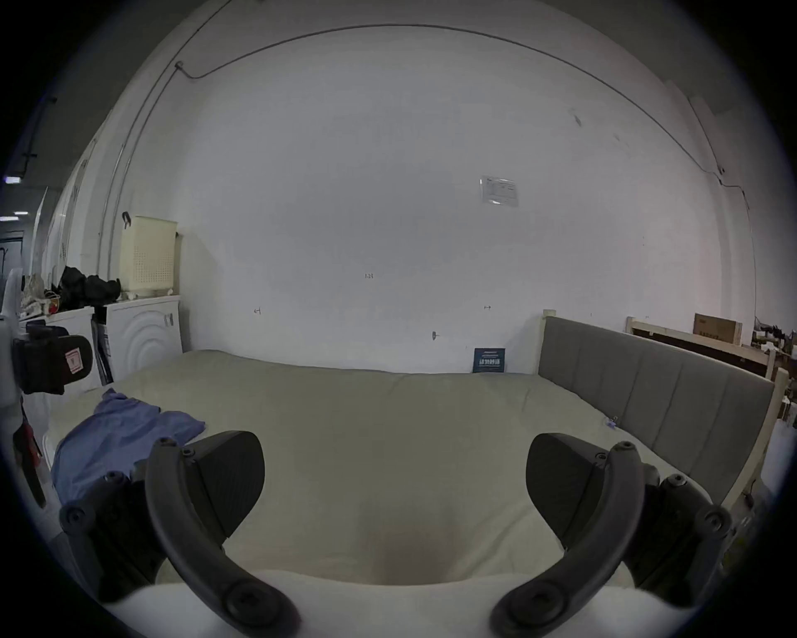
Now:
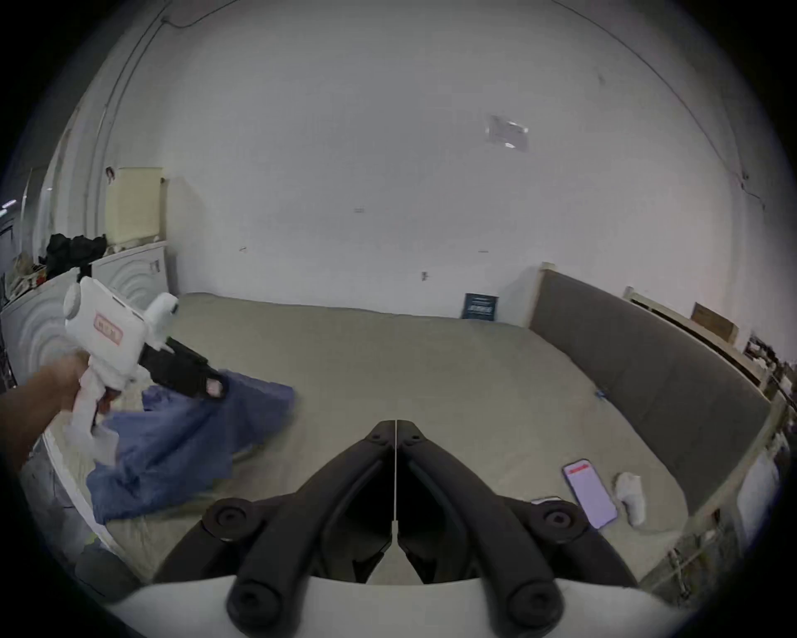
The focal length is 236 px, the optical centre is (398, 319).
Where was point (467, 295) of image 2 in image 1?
[476, 350]
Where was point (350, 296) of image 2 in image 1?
[363, 358]
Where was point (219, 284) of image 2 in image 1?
[232, 343]
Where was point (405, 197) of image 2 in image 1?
[411, 262]
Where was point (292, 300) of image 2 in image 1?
[305, 362]
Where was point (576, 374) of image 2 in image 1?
[587, 410]
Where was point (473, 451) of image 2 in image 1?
[500, 492]
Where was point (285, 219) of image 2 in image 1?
[298, 283]
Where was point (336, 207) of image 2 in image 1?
[347, 273]
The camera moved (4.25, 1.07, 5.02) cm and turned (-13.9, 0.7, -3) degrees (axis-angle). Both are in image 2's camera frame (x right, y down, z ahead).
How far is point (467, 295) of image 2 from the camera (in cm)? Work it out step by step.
Same point in image 1: (476, 350)
Lens distortion: small
Without the rotation = (476, 350) rotated by (13.9, -0.7, 3) degrees = (472, 296)
Disparity in x = 472 - 467 = 5 px, too small to triangulate
Estimated depth: about 114.7 cm
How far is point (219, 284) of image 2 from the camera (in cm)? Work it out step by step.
Same point in image 1: (232, 343)
Lens distortion: too large to triangulate
Estimated depth: about 112.0 cm
